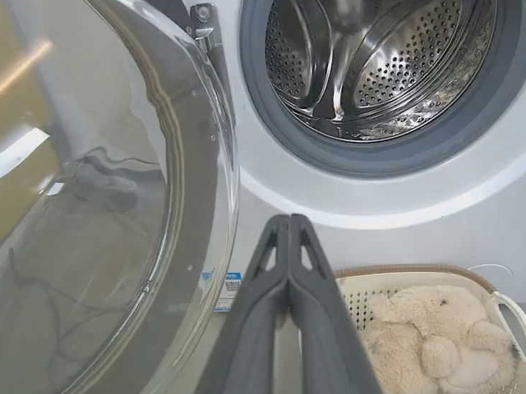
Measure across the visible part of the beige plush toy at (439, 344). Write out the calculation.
Physical size ≈ 14.8 cm
Edges: (428, 286), (449, 392)
Size in pixels = √((449 - 428)² + (392 - 286)²) = 108 px
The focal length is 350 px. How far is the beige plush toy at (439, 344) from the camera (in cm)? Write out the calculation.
Depth = focal length · physical size / size in pixels = 350 · 14.8 / 108 = 48.0 cm
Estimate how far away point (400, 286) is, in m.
0.58
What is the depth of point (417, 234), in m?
0.54
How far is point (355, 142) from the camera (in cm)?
50.3
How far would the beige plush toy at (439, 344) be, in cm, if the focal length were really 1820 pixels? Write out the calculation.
Depth = focal length · physical size / size in pixels = 1820 · 14.8 / 108 = 249.4 cm
